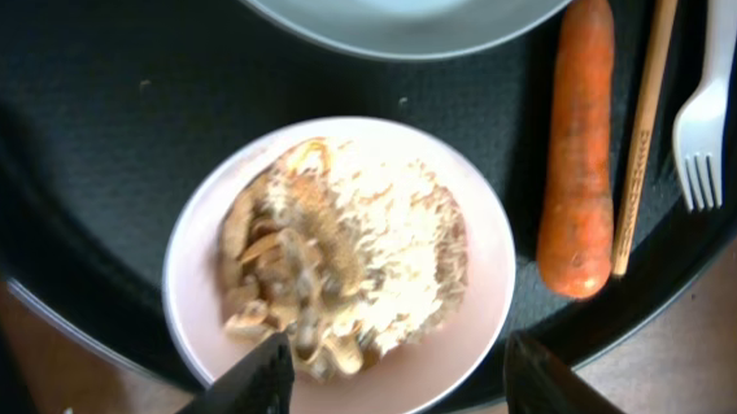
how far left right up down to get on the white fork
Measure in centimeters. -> You'd go 13.8 cm to the right and 2.5 cm up.
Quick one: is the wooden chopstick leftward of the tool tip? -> no
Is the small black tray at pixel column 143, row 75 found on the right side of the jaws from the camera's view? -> no
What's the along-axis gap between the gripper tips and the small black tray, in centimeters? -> Something like 9.3 cm.
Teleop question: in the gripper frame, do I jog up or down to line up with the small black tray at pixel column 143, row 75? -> For pointing at the small black tray at pixel column 143, row 75, the required vertical shift in the gripper frame is up.
